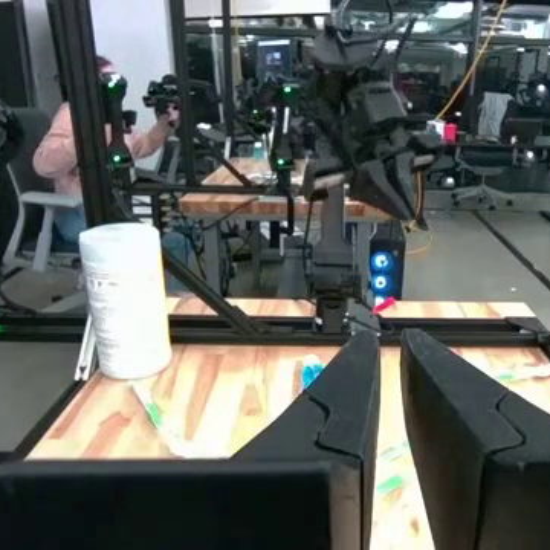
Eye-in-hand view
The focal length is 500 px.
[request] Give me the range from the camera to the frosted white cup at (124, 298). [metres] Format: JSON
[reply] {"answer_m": 0.687}
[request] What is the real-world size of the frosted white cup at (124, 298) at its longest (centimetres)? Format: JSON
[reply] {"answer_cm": 22.6}
